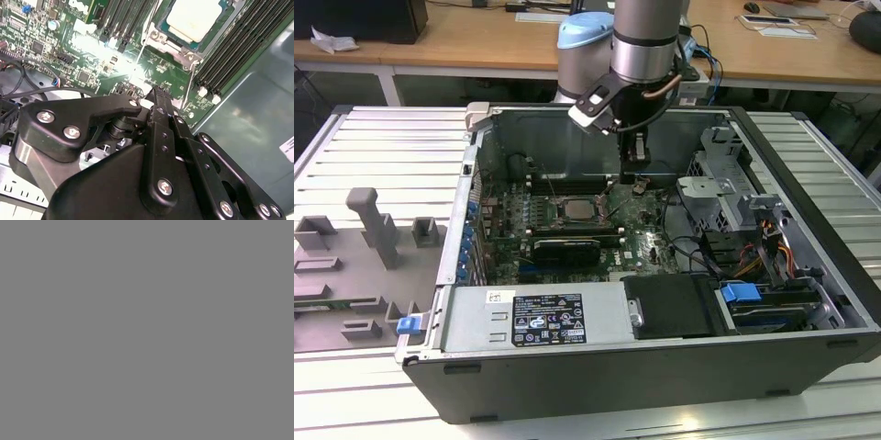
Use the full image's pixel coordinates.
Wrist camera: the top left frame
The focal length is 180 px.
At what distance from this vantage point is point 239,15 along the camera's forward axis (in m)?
0.181

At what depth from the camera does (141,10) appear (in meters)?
0.181

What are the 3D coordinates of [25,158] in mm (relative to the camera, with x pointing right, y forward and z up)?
(-47, 70, -19)

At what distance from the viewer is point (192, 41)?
7.54 inches

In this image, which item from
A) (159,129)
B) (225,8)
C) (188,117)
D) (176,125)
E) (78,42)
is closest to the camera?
(159,129)

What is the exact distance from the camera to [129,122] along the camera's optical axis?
10.9cm

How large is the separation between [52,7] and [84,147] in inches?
6.97

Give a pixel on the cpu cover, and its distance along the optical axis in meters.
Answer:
(181,52), 0.199 meters

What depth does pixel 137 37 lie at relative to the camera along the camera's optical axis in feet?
0.642

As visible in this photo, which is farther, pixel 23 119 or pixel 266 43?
pixel 266 43

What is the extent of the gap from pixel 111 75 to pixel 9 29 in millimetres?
118

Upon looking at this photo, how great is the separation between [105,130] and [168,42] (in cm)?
12.8

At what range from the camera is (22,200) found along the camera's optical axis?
22.5cm

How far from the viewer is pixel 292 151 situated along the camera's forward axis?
131mm

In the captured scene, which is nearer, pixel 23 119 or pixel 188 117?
pixel 23 119

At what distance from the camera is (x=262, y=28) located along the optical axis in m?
0.186

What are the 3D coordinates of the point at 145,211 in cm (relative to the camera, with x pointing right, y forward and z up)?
(0.0, 5.8, -3.3)

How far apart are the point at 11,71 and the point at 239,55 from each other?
281 millimetres
